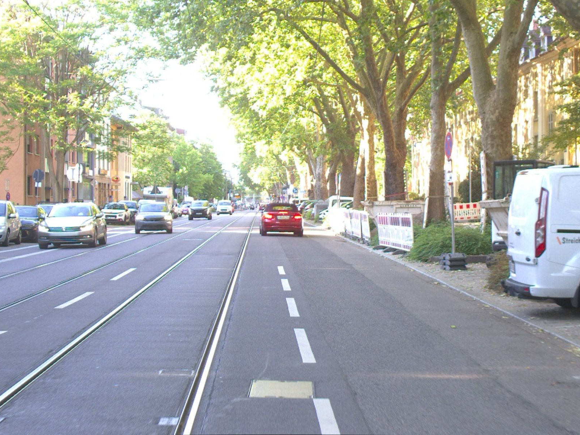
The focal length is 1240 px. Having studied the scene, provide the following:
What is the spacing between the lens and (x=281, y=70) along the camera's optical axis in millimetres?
60334

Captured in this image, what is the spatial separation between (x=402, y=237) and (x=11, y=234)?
14055 millimetres

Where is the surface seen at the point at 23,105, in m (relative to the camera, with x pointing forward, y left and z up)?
(71.19, 15.36, 6.39)

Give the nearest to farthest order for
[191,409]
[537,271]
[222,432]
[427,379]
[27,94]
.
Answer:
[222,432]
[191,409]
[427,379]
[537,271]
[27,94]

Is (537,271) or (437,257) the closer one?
(537,271)

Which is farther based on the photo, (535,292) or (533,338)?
(535,292)

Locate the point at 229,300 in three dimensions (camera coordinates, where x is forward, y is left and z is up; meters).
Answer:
(18.22, 0.89, -1.21)

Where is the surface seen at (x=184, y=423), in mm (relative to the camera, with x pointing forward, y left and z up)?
(8309, 707, -1367)

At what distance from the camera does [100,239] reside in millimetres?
39991

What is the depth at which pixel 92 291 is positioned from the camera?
1953 centimetres

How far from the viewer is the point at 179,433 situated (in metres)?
8.09

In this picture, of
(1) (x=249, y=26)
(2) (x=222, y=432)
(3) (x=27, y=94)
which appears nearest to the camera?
(2) (x=222, y=432)

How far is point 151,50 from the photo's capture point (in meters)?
78.3

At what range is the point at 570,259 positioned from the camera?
51.7 feet

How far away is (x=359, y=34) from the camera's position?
5597 centimetres

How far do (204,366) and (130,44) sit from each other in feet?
227

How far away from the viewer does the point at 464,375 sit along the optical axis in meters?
11.1

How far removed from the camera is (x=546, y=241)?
52.5 feet

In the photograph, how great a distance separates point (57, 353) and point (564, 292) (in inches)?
273

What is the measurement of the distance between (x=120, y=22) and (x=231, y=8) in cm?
2877

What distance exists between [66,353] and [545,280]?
6.75 m

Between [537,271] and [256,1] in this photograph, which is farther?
[256,1]

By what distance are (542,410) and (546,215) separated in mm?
6705
